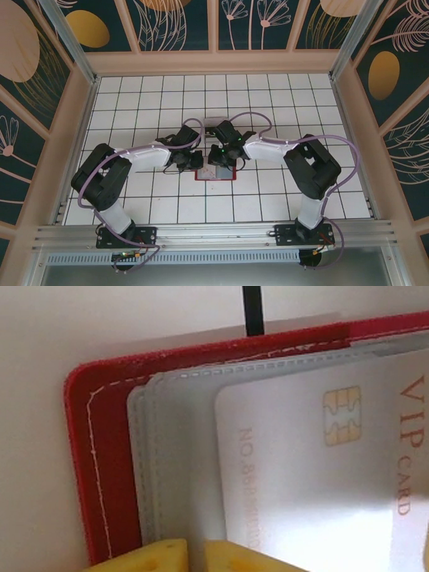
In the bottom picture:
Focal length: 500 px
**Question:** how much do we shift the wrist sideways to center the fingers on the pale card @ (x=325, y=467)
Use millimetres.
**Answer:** 26 mm to the right

